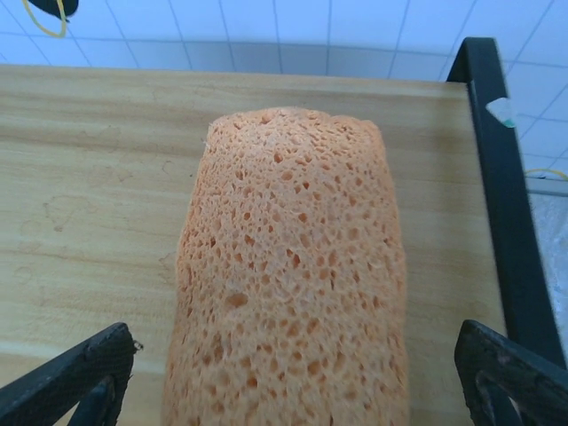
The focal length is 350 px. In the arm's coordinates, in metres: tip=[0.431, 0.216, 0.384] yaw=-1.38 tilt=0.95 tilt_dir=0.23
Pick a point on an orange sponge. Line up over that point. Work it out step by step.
Orange sponge: pixel (293, 266)
Spot straight below the gripper: (294, 340)
Offset right in the image: about 0.000 m
Offset up in the image: about 0.018 m
Image right, in the arm's axes = (cos(yaw), sin(yaw)) = (cos(-1.38), sin(-1.38)) = (0.190, -0.982)
Image up, in the arm's axes = (-sin(yaw), cos(yaw)) = (0.982, 0.190)
Move = offset right * image right + offset up * image up = 0.000 * (0.190, -0.982) + 0.018 * (0.982, 0.190) = (0.018, 0.003) m
Goal = tip + move = (0.431, 0.216) + (0.018, 0.003) = (0.449, 0.219) m
Length of the move = sqrt(0.018^2 + 0.003^2) = 0.018 m
Lined up before the move (within 0.02 m)? 0.018 < 0.02, so yes
